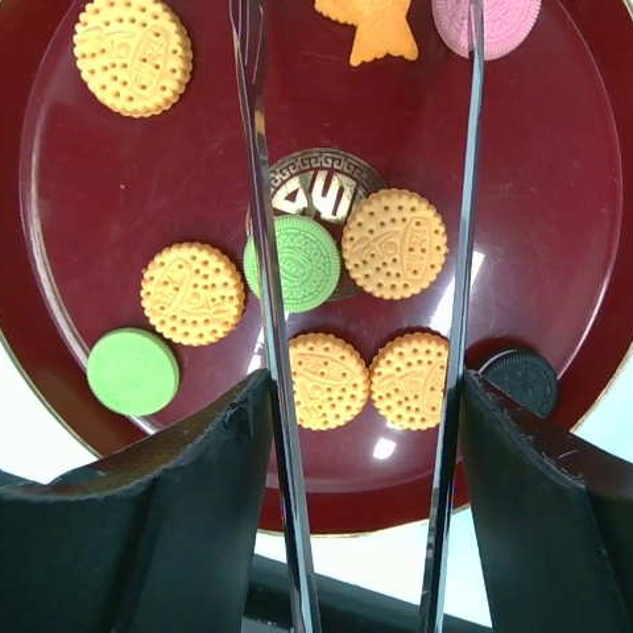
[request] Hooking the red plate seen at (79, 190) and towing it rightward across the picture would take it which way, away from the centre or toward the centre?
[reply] toward the centre
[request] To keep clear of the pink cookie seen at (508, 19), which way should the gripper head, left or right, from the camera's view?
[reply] left
